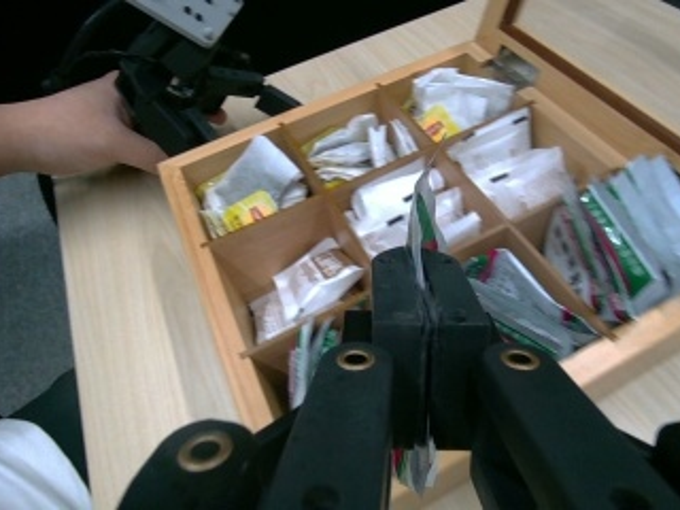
Looking through the camera, the spot at (604, 375) is about seven inches away.
The spot at (279, 198) lies at roughly eleven inches from the camera.
The spot at (545, 166) sits ten inches from the camera.
The distance between the camera and the spot at (506, 372) comes out to three inches.
The distance from the camera to the spot at (100, 200) is fifteen inches.
The spot at (175, 313) is at a depth of twelve inches.
The spot at (279, 198) and the spot at (175, 313) sit about four inches from each other.
Looking through the camera, the spot at (362, 205) is about ten inches away.
